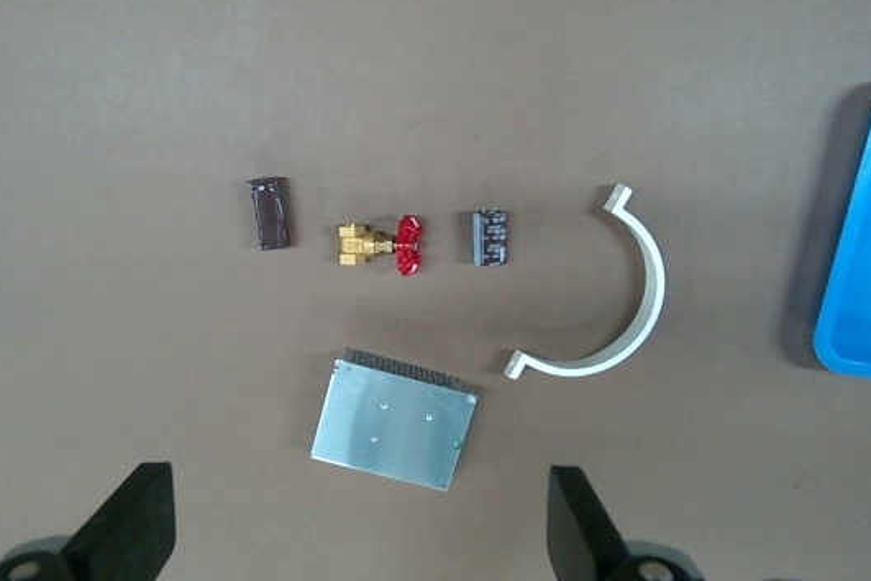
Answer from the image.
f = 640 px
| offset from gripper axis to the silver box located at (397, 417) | right by 0.7 centimetres, down by 11.4 centimetres |
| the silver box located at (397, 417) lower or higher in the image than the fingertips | higher |
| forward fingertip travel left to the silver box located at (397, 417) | 39.6 centimetres |
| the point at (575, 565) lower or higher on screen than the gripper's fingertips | lower |
